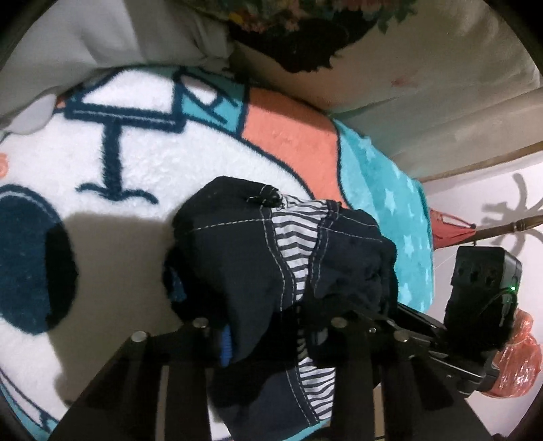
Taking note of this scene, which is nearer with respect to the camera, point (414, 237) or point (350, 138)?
point (350, 138)

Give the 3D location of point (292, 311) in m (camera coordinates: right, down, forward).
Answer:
(0.013, 0.046, 0.107)

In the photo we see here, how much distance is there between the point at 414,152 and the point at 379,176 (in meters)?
0.197

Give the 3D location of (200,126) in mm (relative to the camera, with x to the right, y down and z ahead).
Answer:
(-51, -75, 136)

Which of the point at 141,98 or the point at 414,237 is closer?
the point at 141,98

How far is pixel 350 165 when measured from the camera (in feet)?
0.823

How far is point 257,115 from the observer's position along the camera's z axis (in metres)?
0.170

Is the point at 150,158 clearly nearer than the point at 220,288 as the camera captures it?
No

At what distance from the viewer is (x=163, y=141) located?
0.390 ft

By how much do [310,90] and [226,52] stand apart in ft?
0.319

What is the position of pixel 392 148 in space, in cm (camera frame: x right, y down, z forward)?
(27.0, -17.3, 37.5)

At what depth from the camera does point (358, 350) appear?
2.39 inches

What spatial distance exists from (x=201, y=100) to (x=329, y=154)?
0.152 metres

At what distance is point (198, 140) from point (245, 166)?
0.137ft

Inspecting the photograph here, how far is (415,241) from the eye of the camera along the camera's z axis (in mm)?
390

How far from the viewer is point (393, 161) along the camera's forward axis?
0.431 m

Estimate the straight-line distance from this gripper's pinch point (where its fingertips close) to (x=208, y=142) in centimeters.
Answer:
10.6

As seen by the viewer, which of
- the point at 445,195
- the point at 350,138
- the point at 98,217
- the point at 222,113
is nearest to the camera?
the point at 98,217

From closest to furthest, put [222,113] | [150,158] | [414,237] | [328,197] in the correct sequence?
[150,158], [222,113], [328,197], [414,237]

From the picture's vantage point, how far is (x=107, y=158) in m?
0.096

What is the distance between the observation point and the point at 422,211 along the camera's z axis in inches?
20.03

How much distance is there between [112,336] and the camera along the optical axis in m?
0.083

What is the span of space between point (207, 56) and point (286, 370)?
0.247m

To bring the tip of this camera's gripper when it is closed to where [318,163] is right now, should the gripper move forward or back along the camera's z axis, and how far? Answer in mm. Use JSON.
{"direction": "forward", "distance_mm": 78}

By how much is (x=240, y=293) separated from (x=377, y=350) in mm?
67

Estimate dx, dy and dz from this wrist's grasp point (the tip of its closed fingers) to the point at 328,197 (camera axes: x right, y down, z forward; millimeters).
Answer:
(62, -66, 79)

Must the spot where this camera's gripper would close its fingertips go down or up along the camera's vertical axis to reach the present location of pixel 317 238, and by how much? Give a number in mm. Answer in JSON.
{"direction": "up", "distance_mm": 28}
